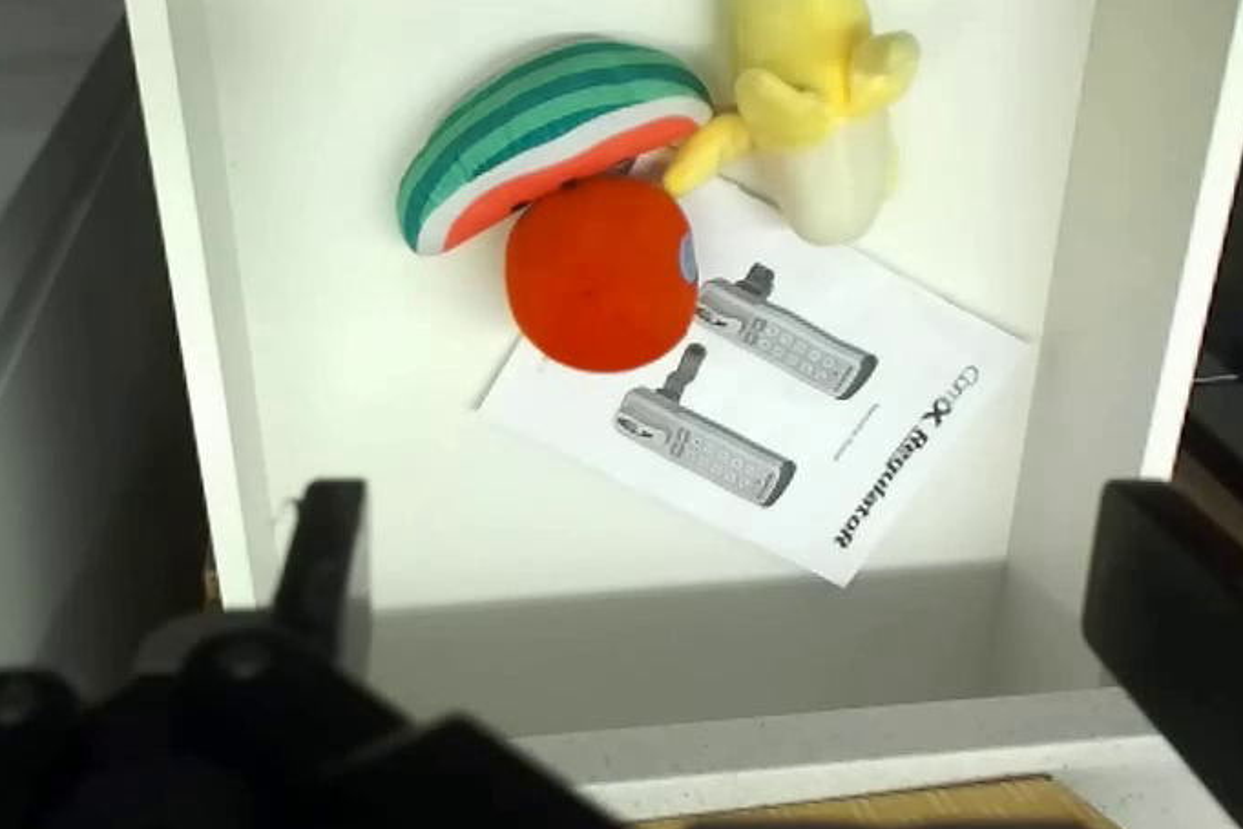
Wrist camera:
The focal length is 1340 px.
farther object (the printed sheet @ (844, 424) | the yellow banana toy @ (807, 41)): The printed sheet.
width across the watermelon slice @ (552, 132): 5 cm.
camera depth of the watermelon slice @ (552, 132): 51 cm.
the watermelon slice @ (552, 132) end-to-end length: 12 cm.
dist the yellow banana toy @ (807, 41) to the watermelon slice @ (552, 132): 10 cm.
